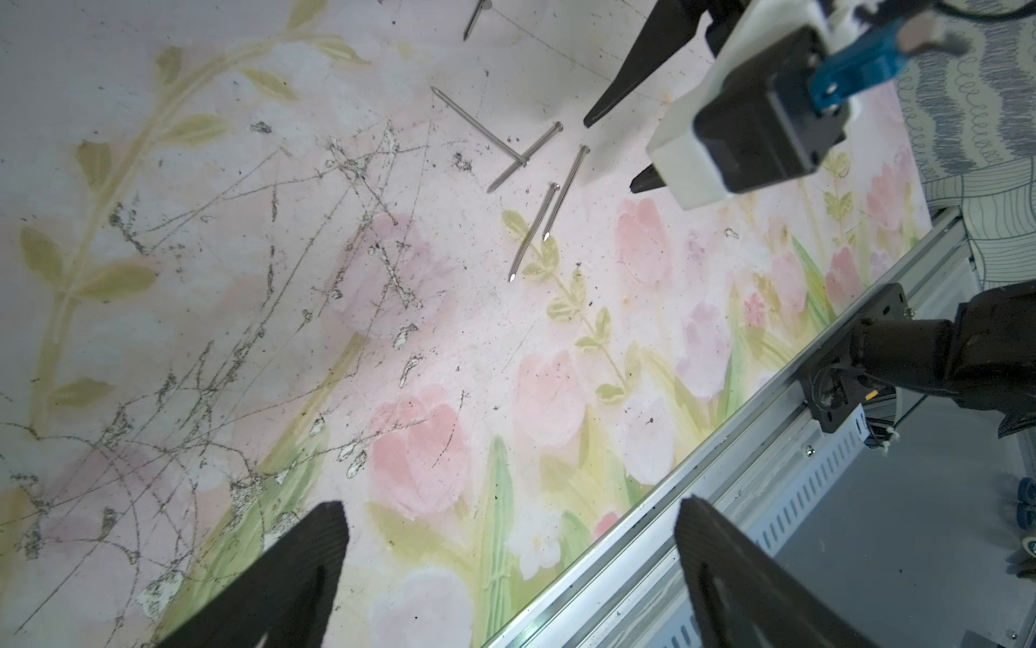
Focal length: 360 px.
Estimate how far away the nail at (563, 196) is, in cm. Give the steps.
Actual size: about 7.5 cm
Opposite edges: (543, 240), (586, 146)
Apparent size = sqrt((586 - 543)^2 + (240 - 146)^2) = 103 px
Depth = focal length * actual size / apparent size = 360 * 7.5 / 103 = 26.2 cm
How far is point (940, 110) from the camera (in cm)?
48.1
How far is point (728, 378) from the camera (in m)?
0.32
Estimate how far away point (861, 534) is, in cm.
38.2
